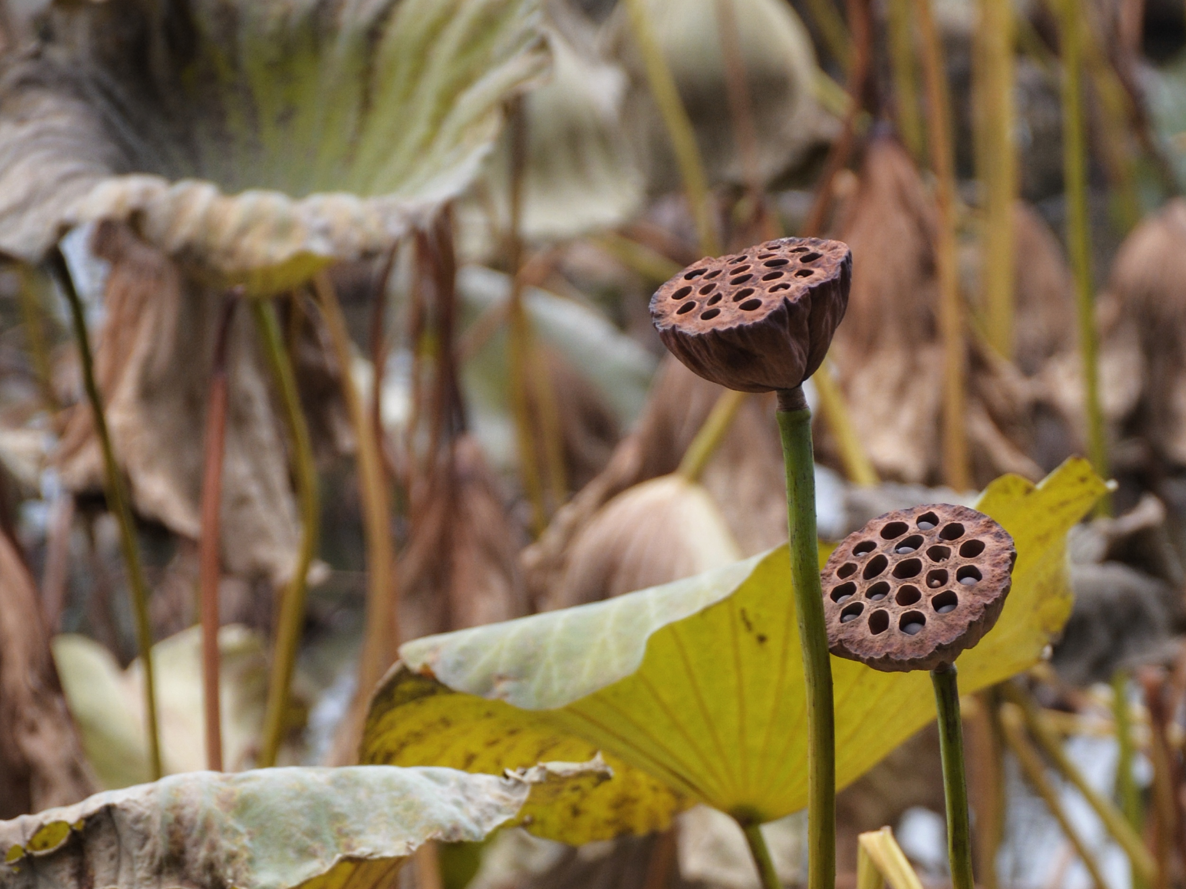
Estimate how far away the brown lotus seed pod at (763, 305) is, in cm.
331.6
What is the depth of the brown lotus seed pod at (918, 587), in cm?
328.8
